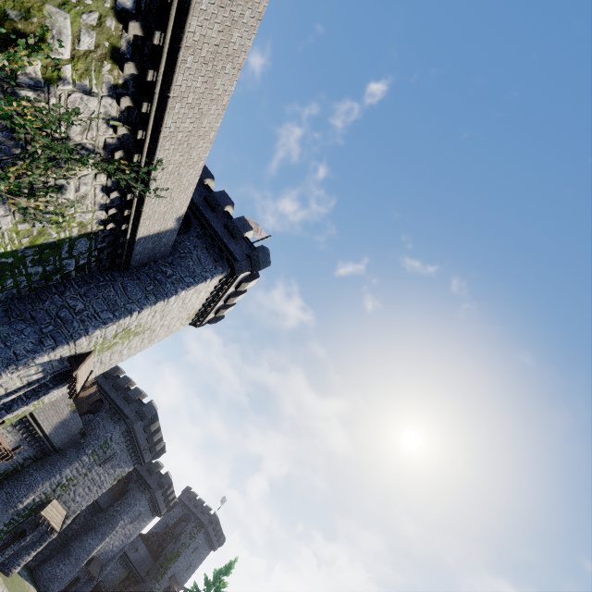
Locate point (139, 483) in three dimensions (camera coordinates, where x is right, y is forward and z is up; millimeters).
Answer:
(-24630, 46500, -29426)

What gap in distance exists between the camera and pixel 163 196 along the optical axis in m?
12.6

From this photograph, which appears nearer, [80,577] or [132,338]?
[132,338]

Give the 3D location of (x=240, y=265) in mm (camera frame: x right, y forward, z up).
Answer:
(-3911, 20688, 2166)

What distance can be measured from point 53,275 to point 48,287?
39.7 inches

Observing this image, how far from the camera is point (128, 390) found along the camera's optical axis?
36594 millimetres

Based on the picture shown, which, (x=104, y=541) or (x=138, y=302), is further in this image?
(x=104, y=541)

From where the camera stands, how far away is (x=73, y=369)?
15.1 m

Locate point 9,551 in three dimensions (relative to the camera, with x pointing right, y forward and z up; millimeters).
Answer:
(-27928, 28875, -24950)

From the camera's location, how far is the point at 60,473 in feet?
96.8

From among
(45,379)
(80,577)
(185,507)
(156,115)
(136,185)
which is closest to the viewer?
(156,115)

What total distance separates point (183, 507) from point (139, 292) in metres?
73.8

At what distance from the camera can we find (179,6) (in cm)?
745

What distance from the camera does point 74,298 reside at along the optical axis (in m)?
14.7

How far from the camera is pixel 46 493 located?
2928 centimetres

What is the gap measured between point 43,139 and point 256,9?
23.1ft

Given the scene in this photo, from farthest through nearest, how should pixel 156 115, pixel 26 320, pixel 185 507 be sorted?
1. pixel 185 507
2. pixel 26 320
3. pixel 156 115

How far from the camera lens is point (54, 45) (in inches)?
268

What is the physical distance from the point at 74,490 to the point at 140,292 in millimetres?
30588

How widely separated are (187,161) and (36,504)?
37.2m

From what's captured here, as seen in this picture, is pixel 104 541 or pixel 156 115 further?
pixel 104 541

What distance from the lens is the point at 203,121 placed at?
36.1 ft

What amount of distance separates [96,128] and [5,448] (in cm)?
1655
